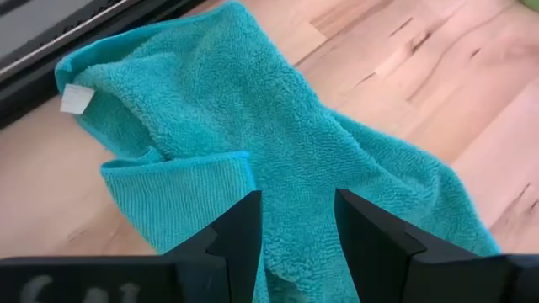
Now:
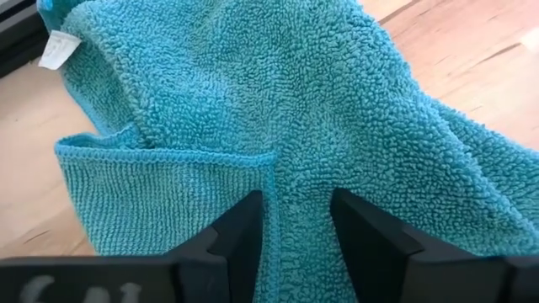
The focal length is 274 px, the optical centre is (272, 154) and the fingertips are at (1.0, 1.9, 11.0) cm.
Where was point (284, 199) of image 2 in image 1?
[258, 180]
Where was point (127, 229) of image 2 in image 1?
[158, 217]
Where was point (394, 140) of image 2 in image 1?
[314, 136]
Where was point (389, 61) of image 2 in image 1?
[306, 93]
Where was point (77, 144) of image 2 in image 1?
[120, 166]
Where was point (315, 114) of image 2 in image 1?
[268, 127]
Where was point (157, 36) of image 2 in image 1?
[155, 85]
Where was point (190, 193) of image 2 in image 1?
[197, 185]
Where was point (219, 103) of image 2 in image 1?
[207, 126]
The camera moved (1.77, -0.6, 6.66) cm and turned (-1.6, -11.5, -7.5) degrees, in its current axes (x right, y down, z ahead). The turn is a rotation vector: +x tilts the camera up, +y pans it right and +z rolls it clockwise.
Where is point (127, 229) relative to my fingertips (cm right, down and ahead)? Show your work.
In image 1: (158, 217)
Lens distortion: small
Without the rotation = (158, 217) rotated by (1.6, 11.5, 7.5) degrees = (212, 194)
Parallax in x = 212 - 127 = 85 px
Pixels from centre = 212 - 272 = -60 px
Depth = (focal length * move right - pixels from centre * move ahead) / parallax = (274 * 1.77 - (-60) * 6.66) / 85 = (484.98 - (-399.6)) / 85 = 884.58 / 85 = 10.4 cm
Right of the camera = (x - centre x) * depth / focal length = (127 - 272) * 10.4 / 274 = -5.5 cm
Down from the camera = (y - centre y) * depth / focal length = (229 - 154) * 10.4 / 274 = 2.8 cm
From the fingertips = (right, down, depth) - fingertips = (-5.5, 2.8, 10.4) - (1.0, 1.9, 11.0) = (-6.5, 0.9, -0.6) cm
Between the fingers? no
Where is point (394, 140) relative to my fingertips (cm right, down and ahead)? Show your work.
In image 1: (314, 136)
Lens distortion: small, but the point shifts too little to triangulate reliably
Depth by eye ≈ 9.5 cm
Right of the camera = (x - centre x) * depth / focal length = (394 - 272) * 9.5 / 274 = 4.2 cm
Down from the camera = (y - centre y) * depth / focal length = (140 - 154) * 9.5 / 274 = -0.5 cm
From the fingertips = (right, down, depth) - fingertips = (4.2, -0.5, 9.5) - (1.0, 1.9, 11.0) = (3.2, -2.4, -1.5) cm
Between the fingers? no
